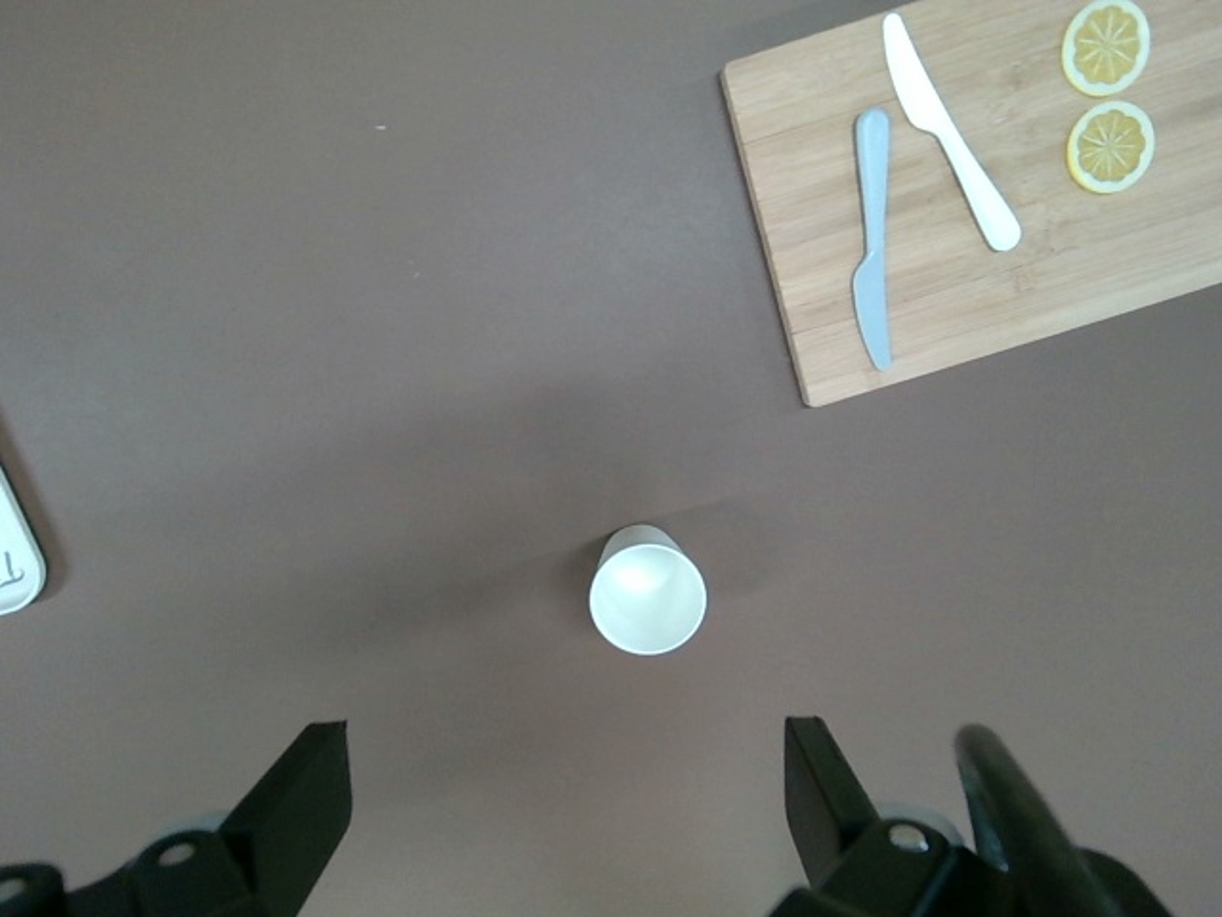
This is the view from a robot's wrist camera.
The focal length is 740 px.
Prompt: From this view, does the cup appear wider than 6 cm? Return a boolean.
Response: True

Prompt: To be placed on the cup, does the wooden cutting board @ (1096, 256) have to go down or up in the frame?
Response: Down

Prompt: Which way must the wooden cutting board @ (1096, 256) move to reach the cup, left or right?
Response: Left

